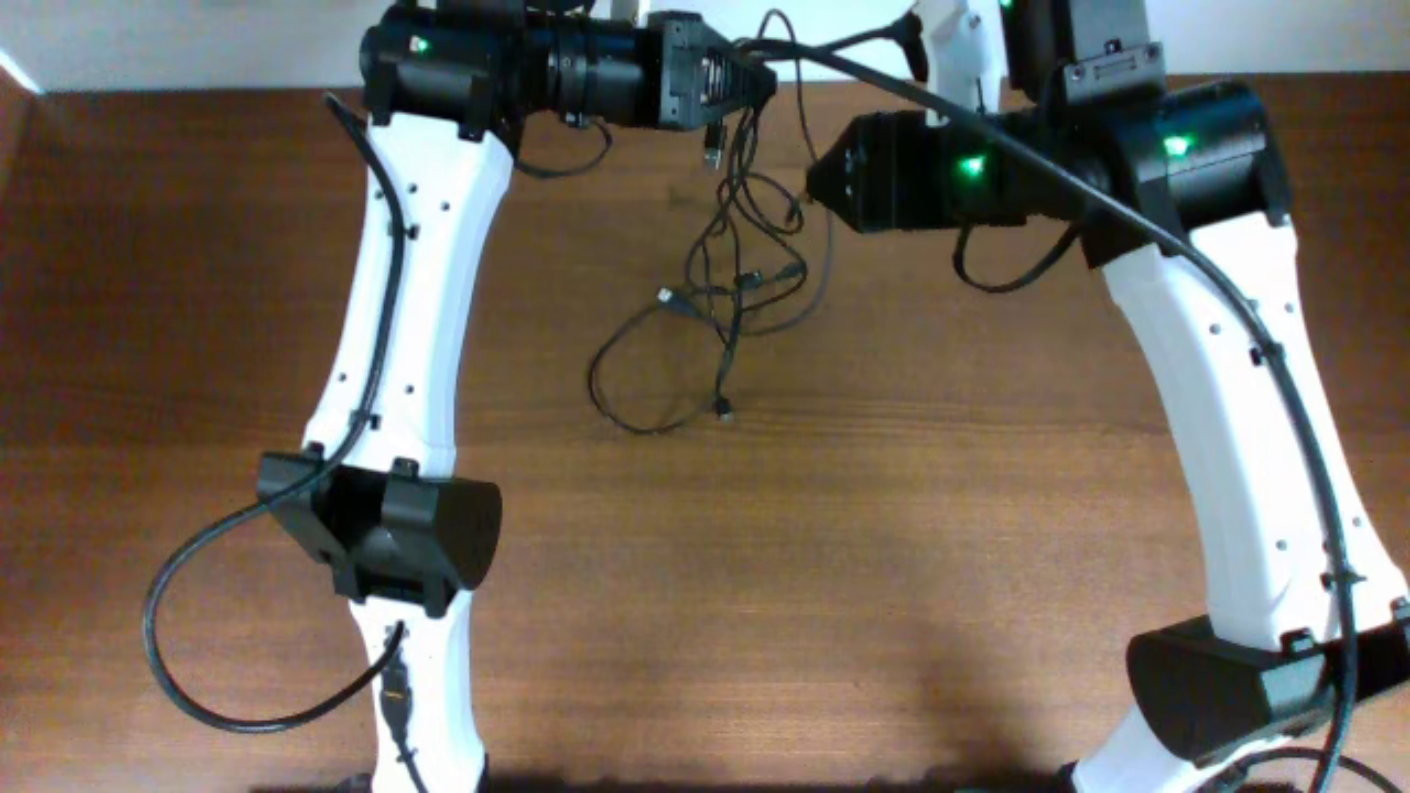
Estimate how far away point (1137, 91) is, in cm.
47.5
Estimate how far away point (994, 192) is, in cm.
54.3
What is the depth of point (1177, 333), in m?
0.43
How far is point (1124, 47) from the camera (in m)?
0.47
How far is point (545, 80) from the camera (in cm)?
55.6
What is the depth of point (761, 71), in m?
0.66
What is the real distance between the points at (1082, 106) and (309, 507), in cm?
41.7
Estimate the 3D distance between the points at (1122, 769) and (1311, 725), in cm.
15.2
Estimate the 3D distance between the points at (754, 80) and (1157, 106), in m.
0.29
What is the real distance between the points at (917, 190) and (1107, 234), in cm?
14.3
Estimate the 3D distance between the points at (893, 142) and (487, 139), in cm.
22.2
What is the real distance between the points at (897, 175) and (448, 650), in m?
0.39
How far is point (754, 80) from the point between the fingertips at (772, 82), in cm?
1.4
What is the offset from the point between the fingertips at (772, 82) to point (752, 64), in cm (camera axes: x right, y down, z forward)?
-1.4, -0.6, -1.6
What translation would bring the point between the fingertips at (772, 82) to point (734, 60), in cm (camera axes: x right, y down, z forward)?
-2.6, -0.6, -2.5
